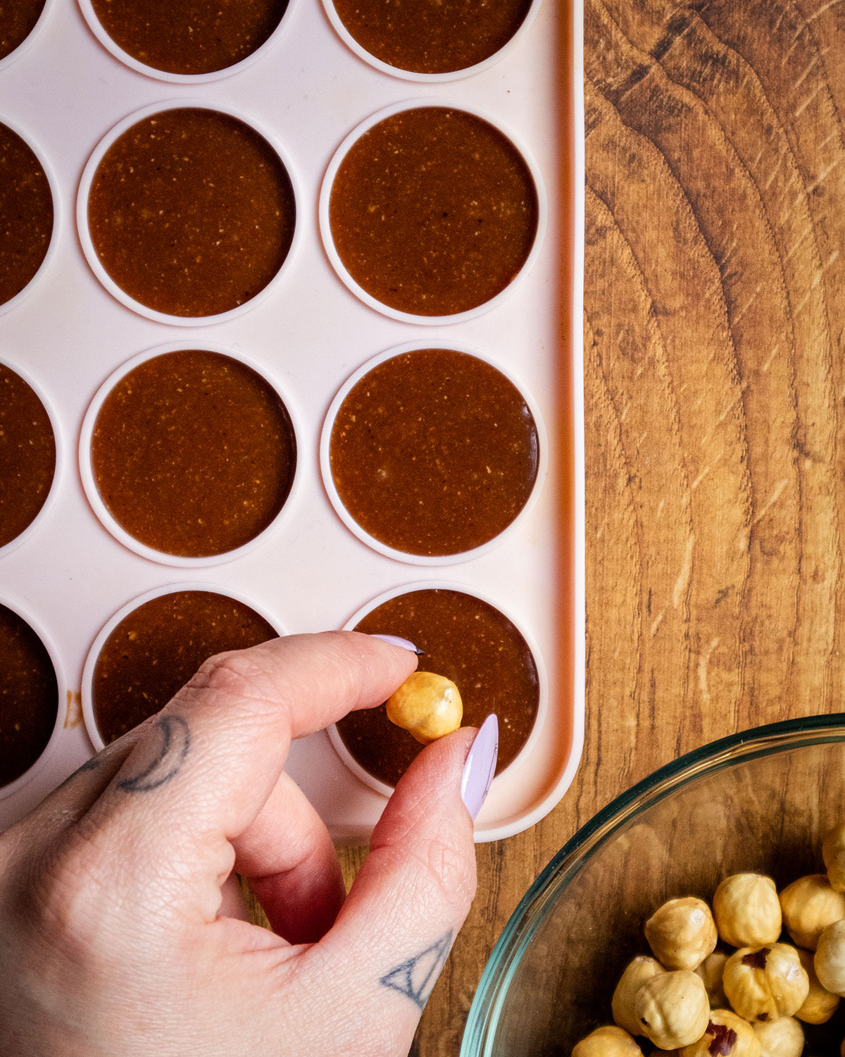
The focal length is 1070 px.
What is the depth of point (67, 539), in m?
0.208
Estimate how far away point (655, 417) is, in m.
0.213
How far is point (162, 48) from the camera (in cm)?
20.7
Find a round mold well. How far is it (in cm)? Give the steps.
Position in the image: (375, 540)
Edge pixels: (327, 413), (534, 504)
Size in the image = sqrt((534 - 327)^2 + (504 - 413)^2) = 226 px
Real size: about 4.4 cm
Distance from the camera = focal length * real size / size in the image = 1070 * 4.4 / 226 = 20.8 cm
